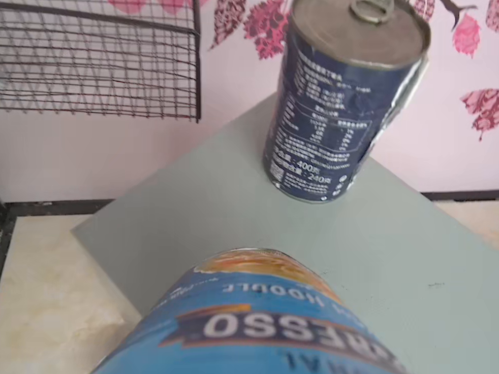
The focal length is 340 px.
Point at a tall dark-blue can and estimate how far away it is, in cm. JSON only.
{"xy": [355, 61], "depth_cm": 16.0}
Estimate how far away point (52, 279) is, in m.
0.56
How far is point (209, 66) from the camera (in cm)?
47.9
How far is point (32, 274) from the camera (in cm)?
56.0
